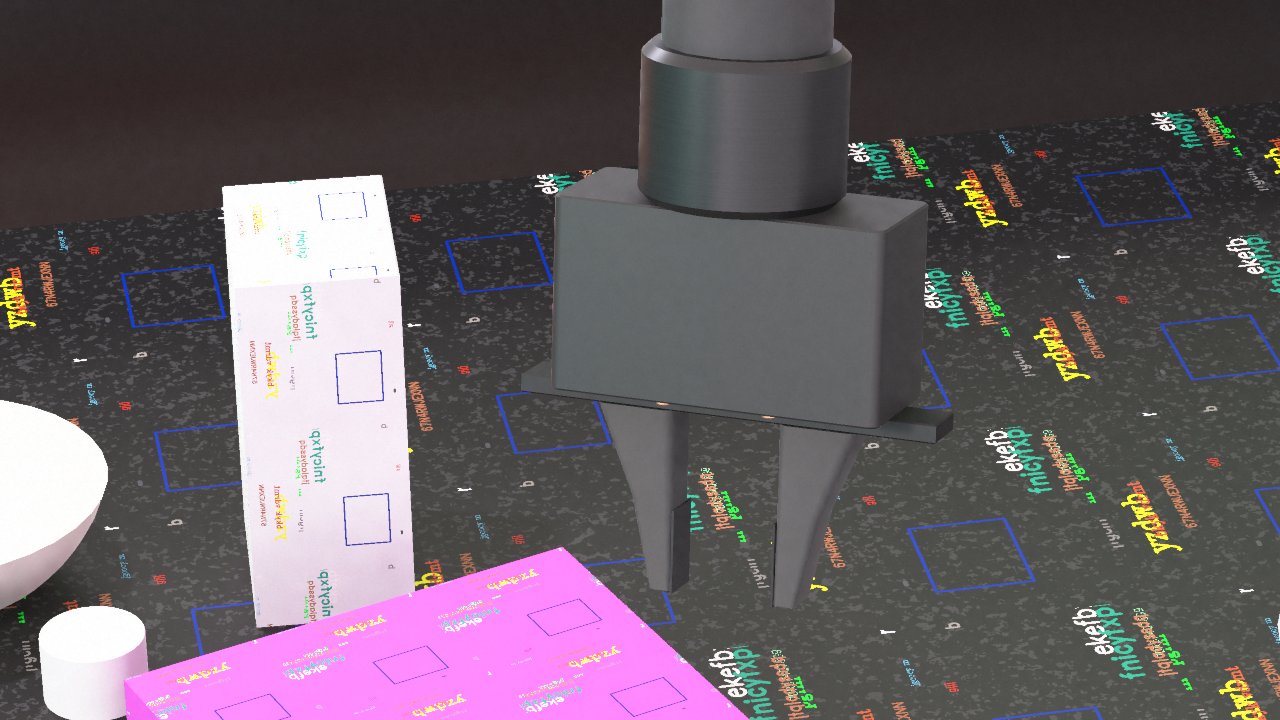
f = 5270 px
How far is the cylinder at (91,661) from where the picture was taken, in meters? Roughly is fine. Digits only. 2.1
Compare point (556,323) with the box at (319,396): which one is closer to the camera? point (556,323)
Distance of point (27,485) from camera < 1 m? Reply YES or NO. NO
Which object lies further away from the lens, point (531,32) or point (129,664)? point (531,32)
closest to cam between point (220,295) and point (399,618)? point (399,618)
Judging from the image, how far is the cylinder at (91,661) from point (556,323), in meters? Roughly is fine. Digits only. 0.5
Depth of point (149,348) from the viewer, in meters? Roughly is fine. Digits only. 2.4
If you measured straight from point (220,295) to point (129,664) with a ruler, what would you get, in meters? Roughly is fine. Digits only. 0.4
